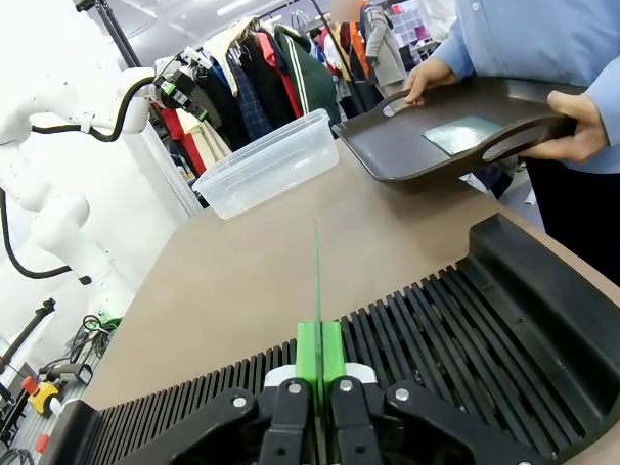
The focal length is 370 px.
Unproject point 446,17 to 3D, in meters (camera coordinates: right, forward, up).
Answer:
(0.831, 1.890, 1.325)

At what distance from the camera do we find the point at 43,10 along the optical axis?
139.6 cm

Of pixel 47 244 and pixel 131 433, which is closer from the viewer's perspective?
pixel 131 433

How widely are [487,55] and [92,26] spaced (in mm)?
2362

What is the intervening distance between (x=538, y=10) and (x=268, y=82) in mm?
1634

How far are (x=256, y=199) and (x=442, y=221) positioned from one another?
0.466 meters

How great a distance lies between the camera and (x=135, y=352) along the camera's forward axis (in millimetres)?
457

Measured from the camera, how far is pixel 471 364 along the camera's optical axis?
200 mm

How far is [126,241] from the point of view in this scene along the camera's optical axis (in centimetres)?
196.4

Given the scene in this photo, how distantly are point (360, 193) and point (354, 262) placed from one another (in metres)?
0.196

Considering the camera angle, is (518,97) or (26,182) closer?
(518,97)

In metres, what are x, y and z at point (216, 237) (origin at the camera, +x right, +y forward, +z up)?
(-0.188, 0.726, -0.010)

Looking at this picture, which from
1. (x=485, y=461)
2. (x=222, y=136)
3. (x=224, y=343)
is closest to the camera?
(x=485, y=461)

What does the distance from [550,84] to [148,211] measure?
1.970m

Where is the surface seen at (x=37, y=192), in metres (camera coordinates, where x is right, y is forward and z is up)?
(-0.720, 0.783, 0.110)

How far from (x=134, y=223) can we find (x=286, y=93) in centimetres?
110.8

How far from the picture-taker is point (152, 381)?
1.221 ft

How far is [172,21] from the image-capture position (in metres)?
3.955

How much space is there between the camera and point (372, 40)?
2.865 m

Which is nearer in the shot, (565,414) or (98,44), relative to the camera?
(565,414)

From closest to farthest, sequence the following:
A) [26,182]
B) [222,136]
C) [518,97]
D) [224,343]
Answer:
[224,343], [518,97], [26,182], [222,136]

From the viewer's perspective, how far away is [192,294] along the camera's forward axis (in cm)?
53.5

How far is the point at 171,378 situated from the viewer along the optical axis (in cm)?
36.2
